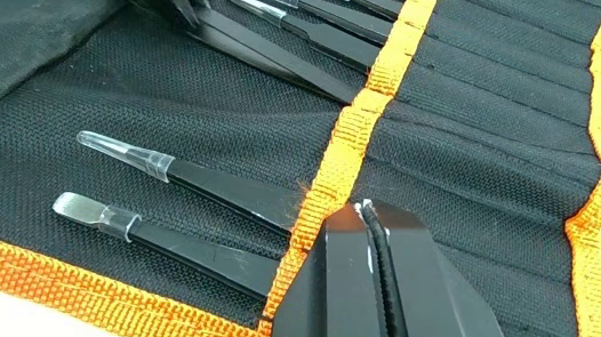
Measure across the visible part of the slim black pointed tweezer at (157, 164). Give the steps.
True size ~ 5.7 cm
Opposite edges: (78, 135), (295, 215)
Size in pixels = sqrt((295 - 78)**2 + (215 - 135)**2) = 231 px
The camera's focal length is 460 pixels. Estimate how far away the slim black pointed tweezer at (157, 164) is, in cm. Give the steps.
Distance from the camera = focal length * true size / size in pixels = 460 * 5.7 / 231 = 11.4 cm
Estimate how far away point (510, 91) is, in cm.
13.5
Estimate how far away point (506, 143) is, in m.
0.119
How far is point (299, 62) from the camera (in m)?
0.134
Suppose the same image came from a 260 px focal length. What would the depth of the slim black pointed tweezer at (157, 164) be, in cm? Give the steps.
Distance from the camera = focal length * true size / size in pixels = 260 * 5.7 / 231 = 6.4 cm
